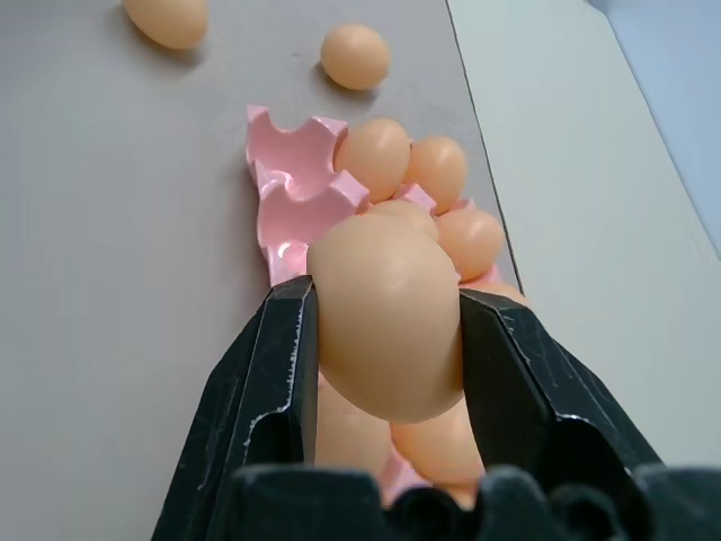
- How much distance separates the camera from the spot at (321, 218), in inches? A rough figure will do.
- Somewhere near 8 in.
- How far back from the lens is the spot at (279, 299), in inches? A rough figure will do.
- About 3 in from the camera.
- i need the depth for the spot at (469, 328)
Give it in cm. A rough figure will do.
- 9 cm from the camera.
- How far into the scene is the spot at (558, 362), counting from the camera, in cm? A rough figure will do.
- It's 7 cm away.
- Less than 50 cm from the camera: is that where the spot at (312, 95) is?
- yes
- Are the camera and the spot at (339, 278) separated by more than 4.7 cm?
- yes
